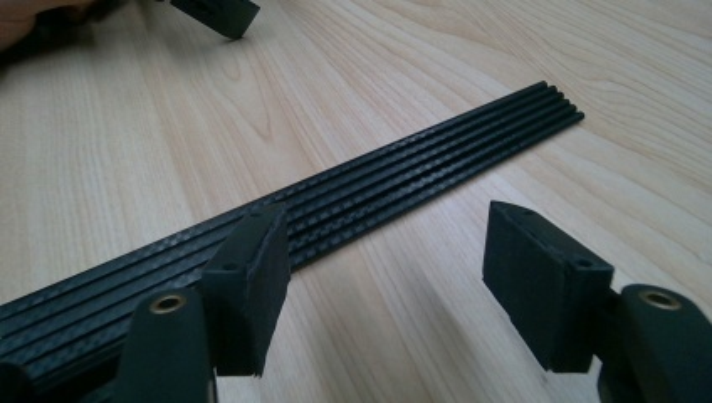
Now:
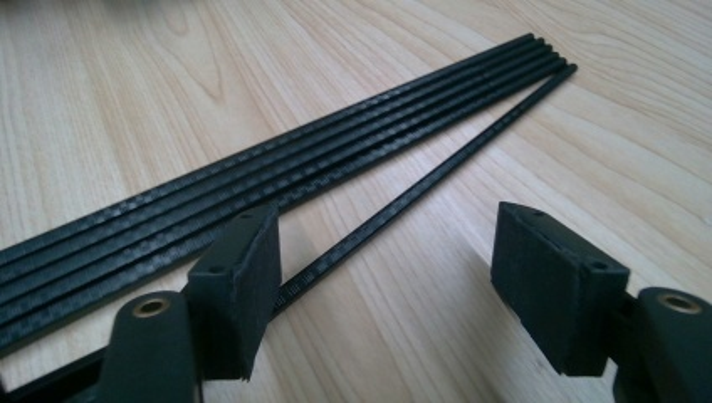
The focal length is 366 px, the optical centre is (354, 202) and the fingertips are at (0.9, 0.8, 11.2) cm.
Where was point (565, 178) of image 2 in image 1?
[572, 215]
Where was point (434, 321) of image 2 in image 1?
[453, 339]
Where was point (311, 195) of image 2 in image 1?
[349, 228]
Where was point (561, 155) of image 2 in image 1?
[568, 193]
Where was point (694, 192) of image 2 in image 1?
[691, 230]
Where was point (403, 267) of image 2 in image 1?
[427, 291]
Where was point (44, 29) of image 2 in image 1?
[122, 76]
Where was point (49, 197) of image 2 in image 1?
[131, 222]
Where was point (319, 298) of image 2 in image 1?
[355, 314]
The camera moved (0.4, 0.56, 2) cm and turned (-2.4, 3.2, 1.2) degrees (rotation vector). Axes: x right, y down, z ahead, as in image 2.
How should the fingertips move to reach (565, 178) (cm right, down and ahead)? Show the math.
In image 1: (572, 215)
Lens distortion: small
With the camera's turn undone = (572, 215) rotated by (2.4, -3.2, -1.2) degrees = (545, 195)
Shift in x = 545 - 565 = -20 px
Pixels from centre = 545 - 354 = 191 px
Depth = (focal length * move right - pixels from centre * move ahead) / shift = (366 * 0.4 - 191 * 2) / (-20) = (146.4 - 382) / (-20) = -235.6 / (-20) = 11.8 cm
Right of the camera = (x - centre x) * depth / focal length = (565 - 354) * 11.8 / 366 = 6.8 cm
Down from the camera = (y - centre y) * depth / focal length = (178 - 202) * 11.8 / 366 = -0.8 cm
Offset = (right, down, depth) - fingertips = (6.8, -0.8, 11.8) - (0.9, 0.8, 11.2) = (5.9, -1.6, 0.6) cm
Would the fingertips close on that exact spot? no
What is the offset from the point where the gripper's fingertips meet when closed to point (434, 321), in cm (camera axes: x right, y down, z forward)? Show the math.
In image 1: (453, 339)
Lens distortion: small
With the camera's turn undone = (453, 339) rotated by (2.4, -3.2, -1.2) degrees = (433, 318)
Shift in y = 318 - 321 = -3 px, too small to triangulate
Estimated depth: about 9.9 cm
Right of the camera = (x - centre x) * depth / focal length = (434 - 354) * 9.9 / 366 = 2.2 cm
Down from the camera = (y - centre y) * depth / focal length = (321 - 202) * 9.9 / 366 = 3.2 cm
Offset = (right, down, depth) - fingertips = (2.2, 3.2, 9.9) - (0.9, 0.8, 11.2) = (1.3, 2.4, -1.3) cm
Would the fingertips close on that exact spot? no
